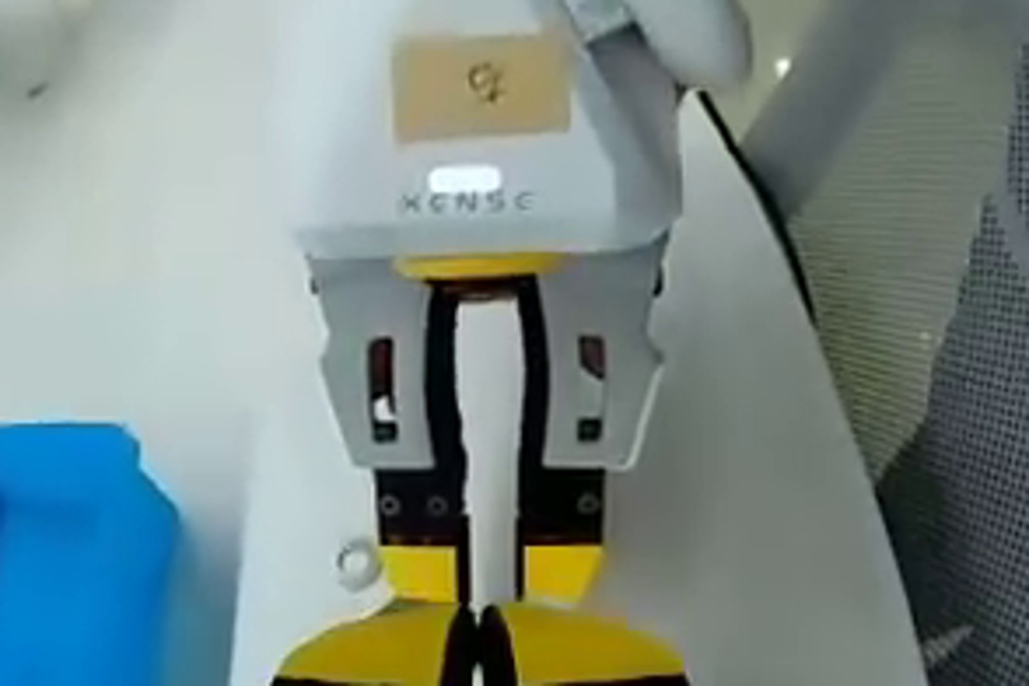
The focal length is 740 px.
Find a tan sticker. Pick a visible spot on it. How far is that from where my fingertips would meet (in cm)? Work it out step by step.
Where the fingertips would meet: at (493, 619), depth ≈ 11.6 cm
Tan sticker: at (453, 89), depth ≈ 10.1 cm
Forward = object depth - fingertip depth = 10.1 - 11.6 = -1.5 cm
Right of the fingertips ≈ -0.6 cm
Down from the fingertips ≈ -8.4 cm
Straight-line distance = √(forward² + right² + down²) = √((-1.5)² + (-0.6)² + (-8.4)²) = 8.6 cm
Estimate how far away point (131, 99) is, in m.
0.470
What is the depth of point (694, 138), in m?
0.369
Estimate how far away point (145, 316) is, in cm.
33.1
